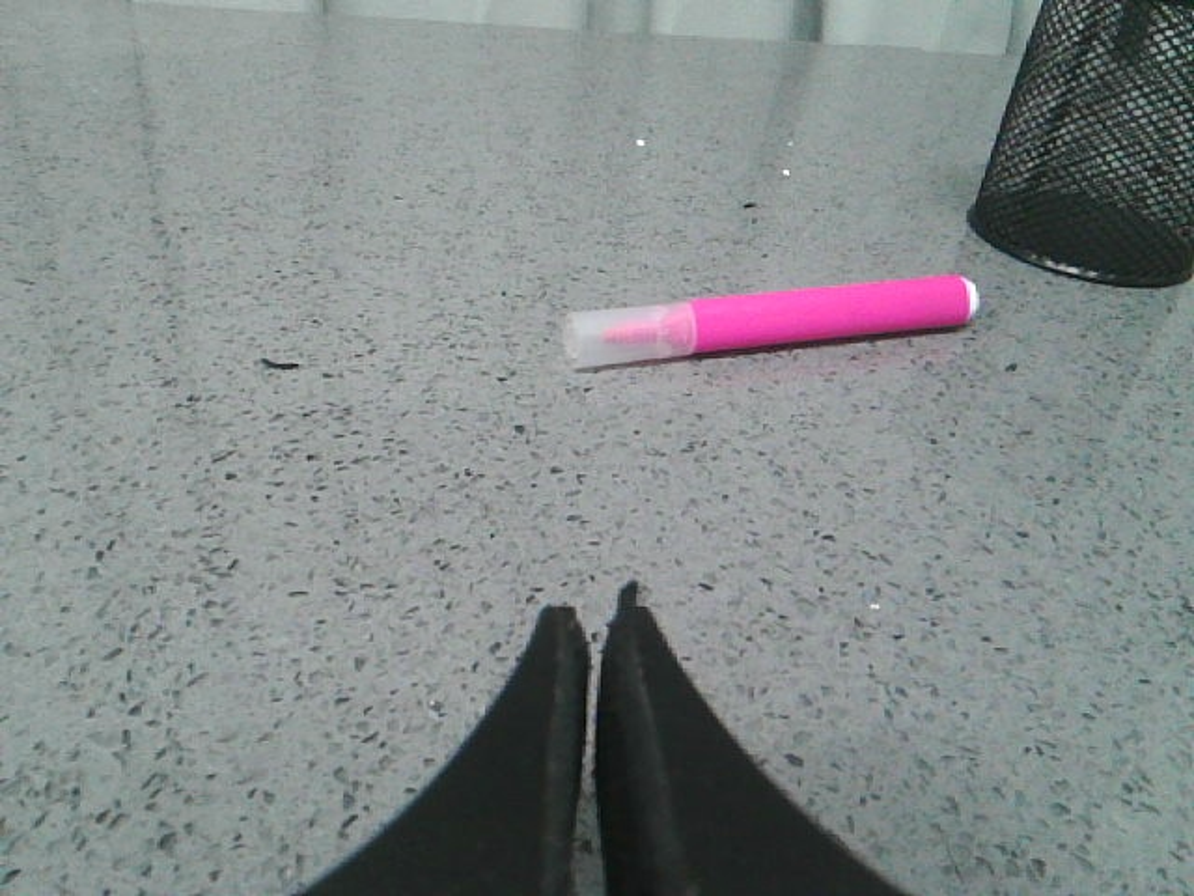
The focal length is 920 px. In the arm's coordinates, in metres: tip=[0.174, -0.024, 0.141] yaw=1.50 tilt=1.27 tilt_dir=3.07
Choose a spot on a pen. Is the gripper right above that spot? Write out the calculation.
Pen: at (773, 320)
Going straight down, the gripper lands at: (584, 843)
Gap right in the image ≈ 0.052 m
Gap up in the image ≈ 0.151 m
Image right, in the arm's axes = (cos(yaw), sin(yaw)) = (cos(1.50), sin(1.50)) = (0.071, 0.997)
Image up, in the arm's axes = (-sin(yaw), cos(yaw)) = (-0.997, 0.071)
Move = gap right * image right + gap up * image up = 0.052 * (0.071, 0.997) + 0.151 * (-0.997, 0.071) = (-0.147, 0.063) m
Goal = tip + move = (0.174, -0.024) + (-0.147, 0.063) = (0.027, 0.039) m
Distance to move = sqrt((-0.147)^2 + 0.063^2) = 0.160 m
Lined up (within 0.02 m)? 0.160 >= 0.02, so no
